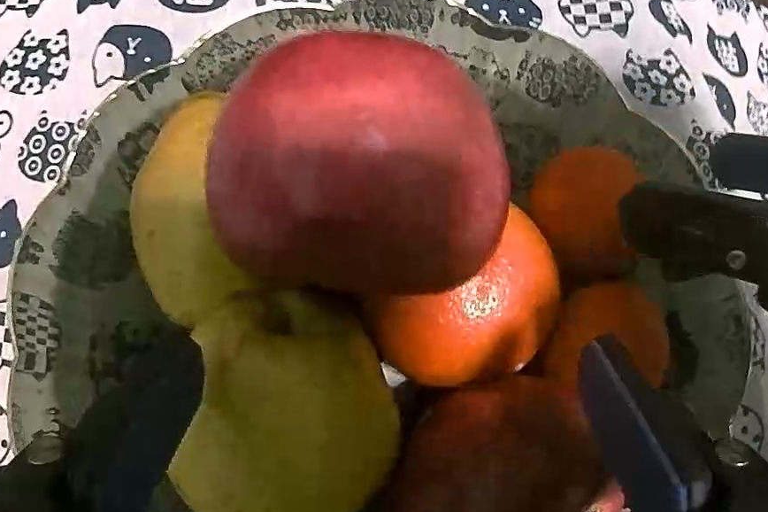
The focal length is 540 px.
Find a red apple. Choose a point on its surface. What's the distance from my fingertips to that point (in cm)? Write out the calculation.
Where the fingertips would meet: at (386, 333), depth ≈ 13.1 cm
Red apple: at (357, 160), depth ≈ 9.8 cm
Forward = object depth - fingertip depth = 9.8 - 13.1 = -3.3 cm
Right of the fingertips ≈ -0.5 cm
Down from the fingertips ≈ -4.0 cm
Total distance = sqrt(forward^2 + right^2 + down^2) = sqrt((-3.3)^2 + (-0.5)^2 + (-4.0)^2) = 5.2 cm
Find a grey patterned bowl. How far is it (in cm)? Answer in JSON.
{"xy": [711, 329], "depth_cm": 16.6}
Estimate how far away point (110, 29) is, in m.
0.22
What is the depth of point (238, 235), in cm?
10.9
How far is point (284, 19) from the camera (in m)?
0.19
